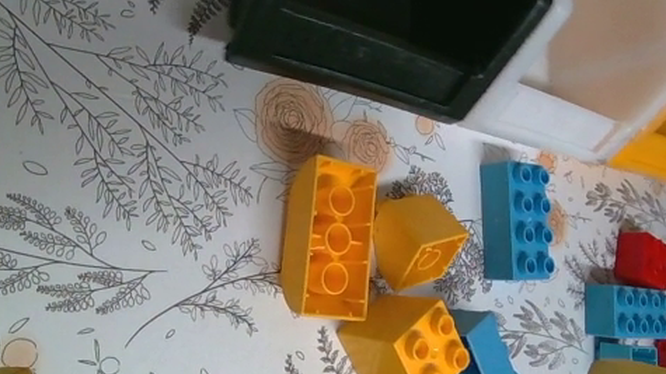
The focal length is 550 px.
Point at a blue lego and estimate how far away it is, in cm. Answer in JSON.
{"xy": [518, 237], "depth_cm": 28.4}
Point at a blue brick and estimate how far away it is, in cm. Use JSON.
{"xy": [624, 313], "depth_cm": 33.3}
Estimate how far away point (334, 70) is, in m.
0.215
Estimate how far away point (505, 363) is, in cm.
25.2
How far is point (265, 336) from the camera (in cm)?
22.4
